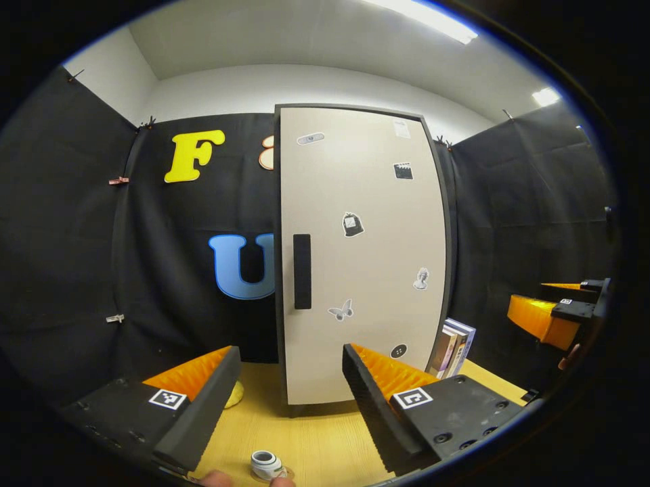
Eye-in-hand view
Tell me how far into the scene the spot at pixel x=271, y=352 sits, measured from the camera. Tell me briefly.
Depth: 83.7 centimeters.
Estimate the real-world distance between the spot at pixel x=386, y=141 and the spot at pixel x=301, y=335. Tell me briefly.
Around 50.9 centimeters.
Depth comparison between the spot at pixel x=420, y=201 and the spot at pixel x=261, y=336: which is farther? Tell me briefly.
The spot at pixel x=261, y=336, I'd say.
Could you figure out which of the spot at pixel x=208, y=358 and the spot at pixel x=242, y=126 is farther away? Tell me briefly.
the spot at pixel x=242, y=126
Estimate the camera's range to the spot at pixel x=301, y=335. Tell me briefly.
Close to 38.7 centimeters.
